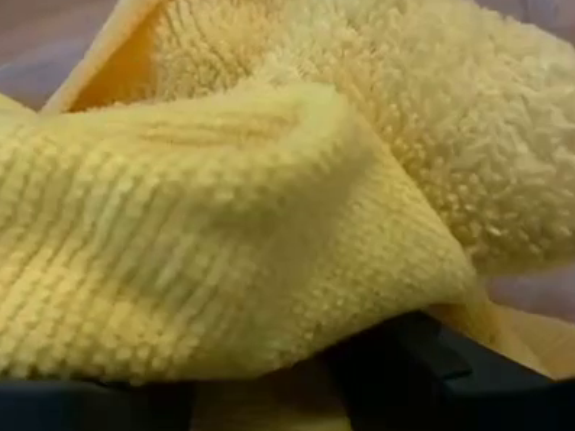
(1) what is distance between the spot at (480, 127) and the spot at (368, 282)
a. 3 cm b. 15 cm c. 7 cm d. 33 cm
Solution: a
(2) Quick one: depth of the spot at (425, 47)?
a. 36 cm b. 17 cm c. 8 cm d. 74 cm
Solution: c
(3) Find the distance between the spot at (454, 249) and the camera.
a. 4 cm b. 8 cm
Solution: b
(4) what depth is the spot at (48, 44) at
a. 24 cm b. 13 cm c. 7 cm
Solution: b
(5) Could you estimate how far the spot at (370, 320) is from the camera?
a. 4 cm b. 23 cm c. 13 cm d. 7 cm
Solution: d
